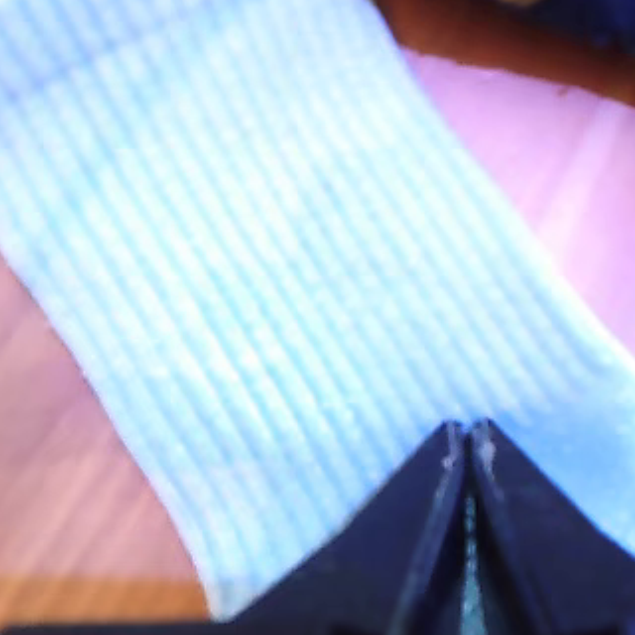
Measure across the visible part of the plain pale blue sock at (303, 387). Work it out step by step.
Physical size ≈ 6.6 cm
Endpoints: (162, 500), (518, 218)
Size in pixels = sqrt((518 - 162)^2 + (500 - 218)^2) = 454 px
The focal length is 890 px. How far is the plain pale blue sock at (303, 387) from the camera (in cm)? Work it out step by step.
Depth = focal length * physical size / size in pixels = 890 * 6.6 / 454 = 12.9 cm
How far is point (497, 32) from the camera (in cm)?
14.8
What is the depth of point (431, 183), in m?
0.140
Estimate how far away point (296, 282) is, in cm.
13.5
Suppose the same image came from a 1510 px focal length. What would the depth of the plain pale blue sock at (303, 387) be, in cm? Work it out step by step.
Depth = focal length * physical size / size in pixels = 1510 * 6.6 / 454 = 22.0 cm
